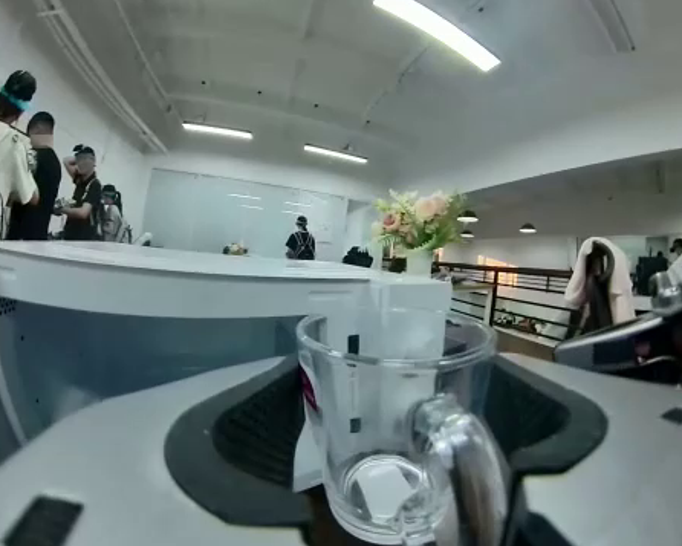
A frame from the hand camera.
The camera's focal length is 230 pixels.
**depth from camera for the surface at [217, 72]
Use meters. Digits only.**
2.97

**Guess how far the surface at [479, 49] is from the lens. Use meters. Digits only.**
1.13

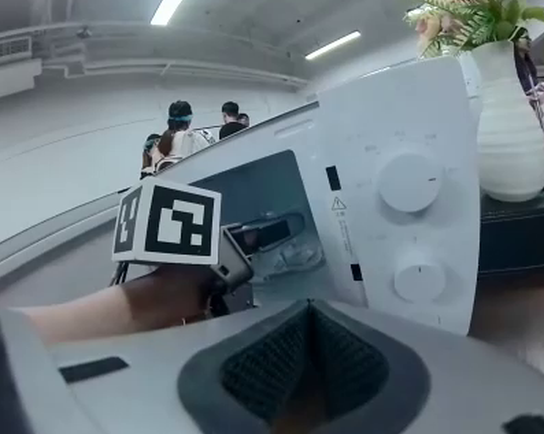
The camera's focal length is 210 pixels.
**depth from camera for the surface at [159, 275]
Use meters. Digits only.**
0.17

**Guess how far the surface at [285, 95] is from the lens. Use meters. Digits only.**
4.76

